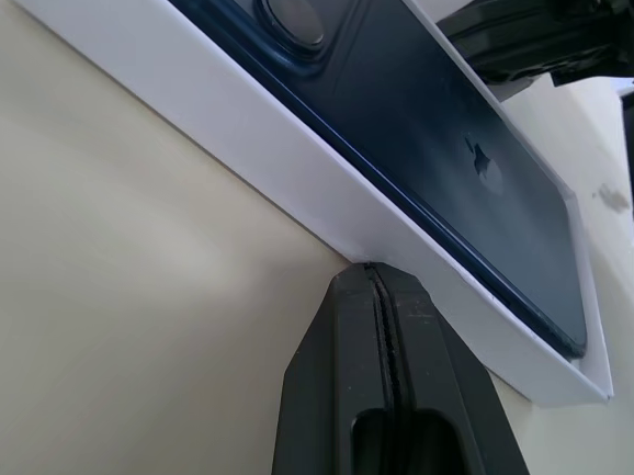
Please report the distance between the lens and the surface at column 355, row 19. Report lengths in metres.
0.109m
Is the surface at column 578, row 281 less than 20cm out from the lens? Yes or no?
yes
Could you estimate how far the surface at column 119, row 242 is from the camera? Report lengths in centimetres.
7.8cm
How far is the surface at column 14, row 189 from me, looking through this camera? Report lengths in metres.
0.071m
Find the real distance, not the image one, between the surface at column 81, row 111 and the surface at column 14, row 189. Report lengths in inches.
0.8in
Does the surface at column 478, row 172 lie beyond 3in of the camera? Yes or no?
yes
